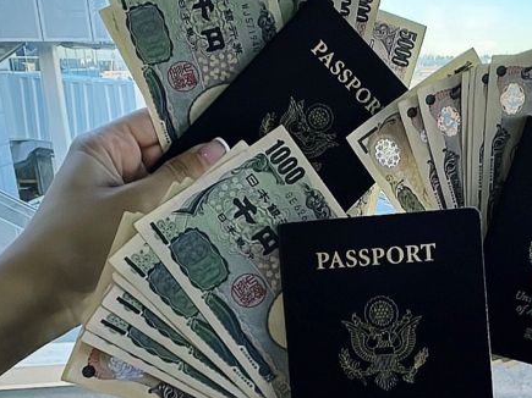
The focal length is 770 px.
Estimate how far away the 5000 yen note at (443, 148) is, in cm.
34.7
